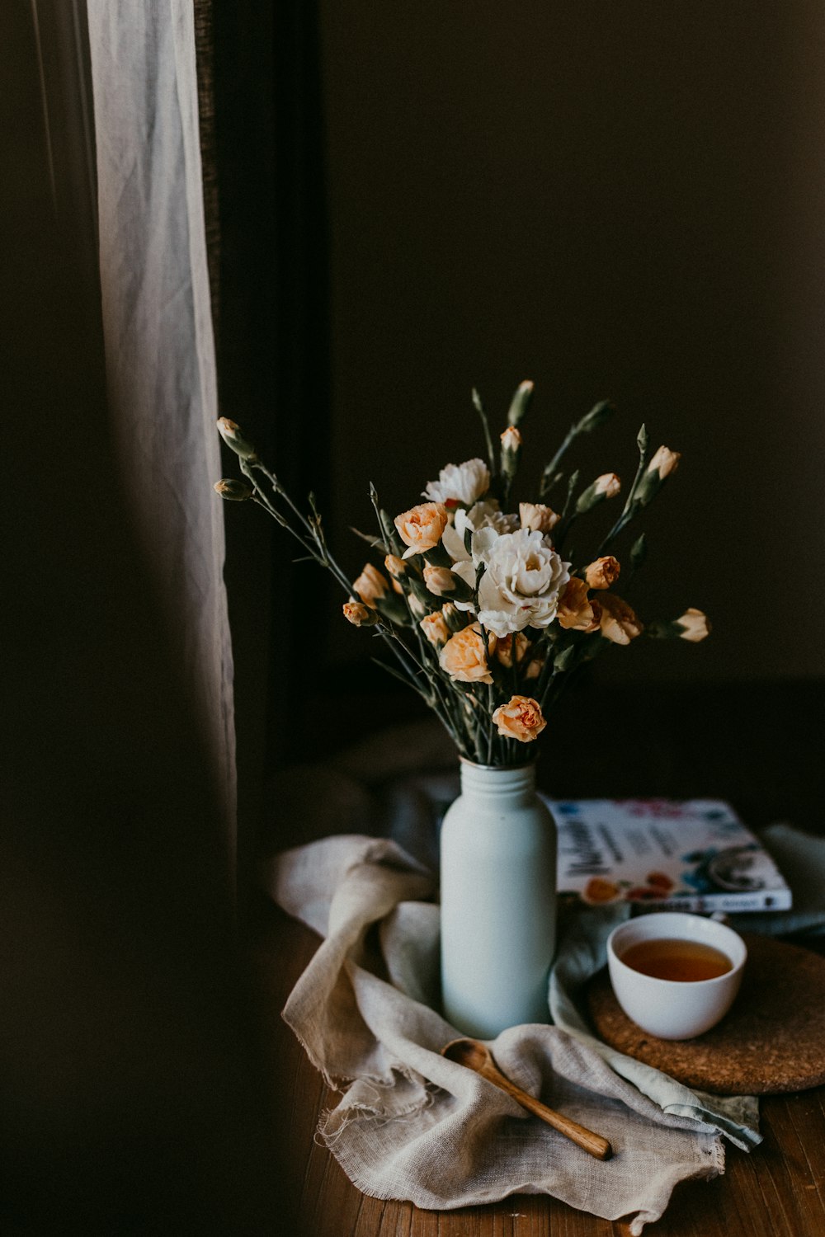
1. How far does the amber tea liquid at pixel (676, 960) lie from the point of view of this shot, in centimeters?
123.9 centimeters
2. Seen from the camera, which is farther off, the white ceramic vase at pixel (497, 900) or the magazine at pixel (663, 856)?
the magazine
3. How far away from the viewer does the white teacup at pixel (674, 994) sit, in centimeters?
117.5 centimeters
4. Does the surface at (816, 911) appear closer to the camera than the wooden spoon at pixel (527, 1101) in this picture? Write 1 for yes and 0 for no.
0
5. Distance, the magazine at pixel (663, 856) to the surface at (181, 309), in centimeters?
59.1 centimeters
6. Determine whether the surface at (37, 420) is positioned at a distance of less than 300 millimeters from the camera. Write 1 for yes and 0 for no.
0
